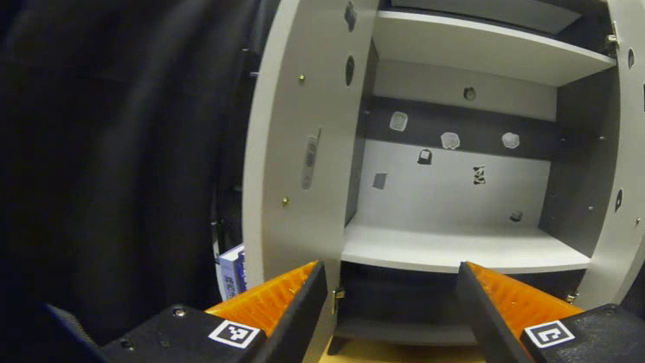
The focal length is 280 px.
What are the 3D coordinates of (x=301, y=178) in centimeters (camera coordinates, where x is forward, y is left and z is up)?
(22.3, 1.7, 0.3)

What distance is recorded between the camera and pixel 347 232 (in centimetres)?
54.2

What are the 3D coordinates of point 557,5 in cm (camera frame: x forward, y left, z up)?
(29.9, -46.0, 40.7)

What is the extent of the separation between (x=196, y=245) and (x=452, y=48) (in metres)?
0.798

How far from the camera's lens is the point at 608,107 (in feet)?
0.901

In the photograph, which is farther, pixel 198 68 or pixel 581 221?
pixel 198 68

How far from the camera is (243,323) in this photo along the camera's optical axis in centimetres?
9.4

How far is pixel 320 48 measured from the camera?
7.83 inches

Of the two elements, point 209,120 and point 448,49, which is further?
point 209,120

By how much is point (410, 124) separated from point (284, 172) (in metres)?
0.490

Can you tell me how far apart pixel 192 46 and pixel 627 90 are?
2.908 ft

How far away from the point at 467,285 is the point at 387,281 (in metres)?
0.560

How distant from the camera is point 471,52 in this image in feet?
1.397

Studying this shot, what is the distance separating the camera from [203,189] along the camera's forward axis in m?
0.684

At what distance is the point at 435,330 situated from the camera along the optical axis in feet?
1.402

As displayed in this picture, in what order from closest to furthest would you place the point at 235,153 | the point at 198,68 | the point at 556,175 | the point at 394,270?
the point at 556,175, the point at 198,68, the point at 394,270, the point at 235,153

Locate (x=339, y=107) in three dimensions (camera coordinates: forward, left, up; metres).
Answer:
(0.285, -0.017, 0.088)

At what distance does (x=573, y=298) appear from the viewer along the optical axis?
304mm

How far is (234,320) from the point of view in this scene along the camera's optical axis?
0.096m

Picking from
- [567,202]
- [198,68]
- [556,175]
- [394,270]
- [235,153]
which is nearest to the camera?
[567,202]

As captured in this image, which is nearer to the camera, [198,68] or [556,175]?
[556,175]

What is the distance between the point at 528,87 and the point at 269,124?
2.139 feet

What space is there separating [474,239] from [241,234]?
63.0 cm
